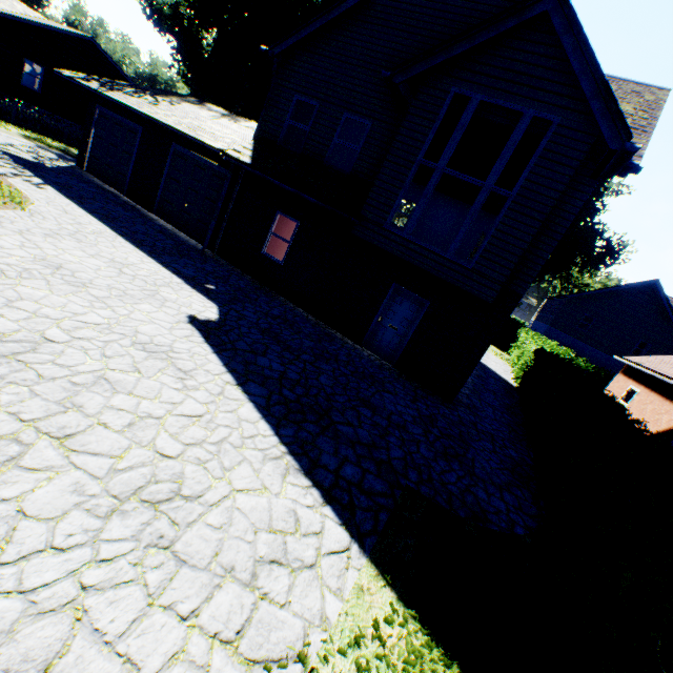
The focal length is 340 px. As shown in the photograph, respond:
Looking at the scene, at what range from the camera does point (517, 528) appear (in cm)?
559

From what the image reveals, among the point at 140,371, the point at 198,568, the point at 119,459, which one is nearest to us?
the point at 198,568

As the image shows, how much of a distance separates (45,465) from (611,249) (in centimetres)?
5366

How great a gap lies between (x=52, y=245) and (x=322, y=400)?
671cm

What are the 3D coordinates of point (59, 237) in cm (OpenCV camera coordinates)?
(-645, -231, 783)

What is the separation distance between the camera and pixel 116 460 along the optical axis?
3.44 m

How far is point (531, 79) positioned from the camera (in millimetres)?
7281

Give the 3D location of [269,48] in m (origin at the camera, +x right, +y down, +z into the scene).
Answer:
(-2.13, -9.18, 10.74)

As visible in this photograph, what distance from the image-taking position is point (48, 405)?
3.66 m

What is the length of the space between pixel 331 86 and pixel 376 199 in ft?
14.9

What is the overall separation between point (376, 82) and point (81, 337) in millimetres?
10179

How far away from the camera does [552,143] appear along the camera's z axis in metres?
7.22

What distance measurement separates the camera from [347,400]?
276 inches

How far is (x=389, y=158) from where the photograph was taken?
8.73 m

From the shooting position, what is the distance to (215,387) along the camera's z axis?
5316mm

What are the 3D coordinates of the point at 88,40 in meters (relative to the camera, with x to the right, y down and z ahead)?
(-17.05, -20.38, 23.17)

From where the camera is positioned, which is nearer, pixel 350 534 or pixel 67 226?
pixel 350 534

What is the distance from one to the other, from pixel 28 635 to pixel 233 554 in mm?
1416

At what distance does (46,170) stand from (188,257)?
7.45m

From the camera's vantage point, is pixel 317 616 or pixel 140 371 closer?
pixel 317 616

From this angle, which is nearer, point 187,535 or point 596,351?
point 187,535

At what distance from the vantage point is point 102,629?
7.48 ft

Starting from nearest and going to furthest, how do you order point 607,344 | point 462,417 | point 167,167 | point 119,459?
point 119,459
point 462,417
point 167,167
point 607,344
